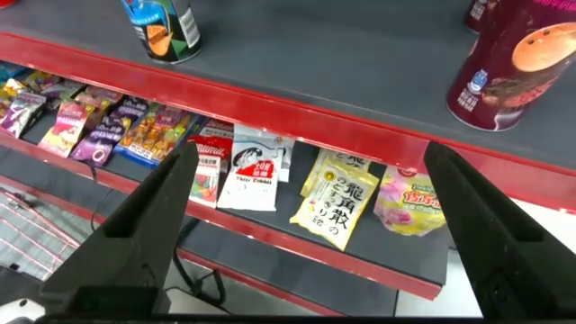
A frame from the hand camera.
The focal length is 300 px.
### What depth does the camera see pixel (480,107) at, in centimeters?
24.0 cm

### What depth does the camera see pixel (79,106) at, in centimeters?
85.0 cm

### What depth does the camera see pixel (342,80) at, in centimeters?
30.4 cm

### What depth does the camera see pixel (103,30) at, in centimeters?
38.3 cm

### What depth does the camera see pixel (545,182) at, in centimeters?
25.2 cm

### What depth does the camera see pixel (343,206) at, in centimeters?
66.4 cm

